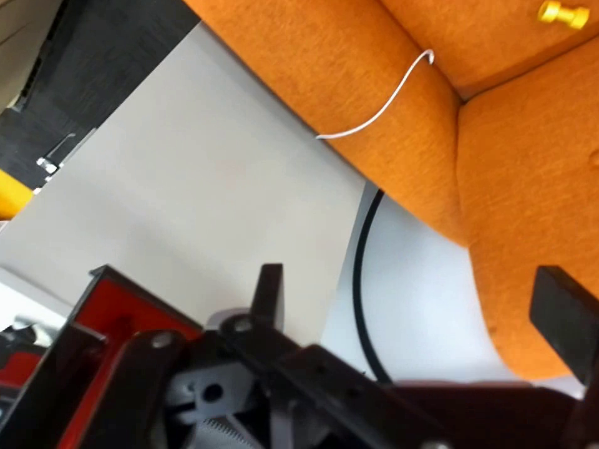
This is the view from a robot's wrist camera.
The depth of the spot at pixel [583, 175] is 611 millimeters.
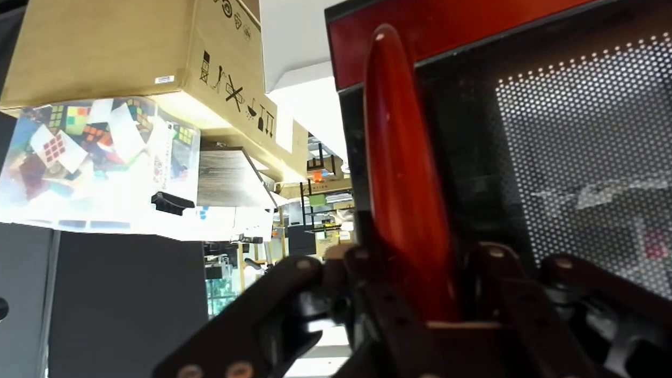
The depth of the spot at pixel [98, 271] is 1322 millimeters.
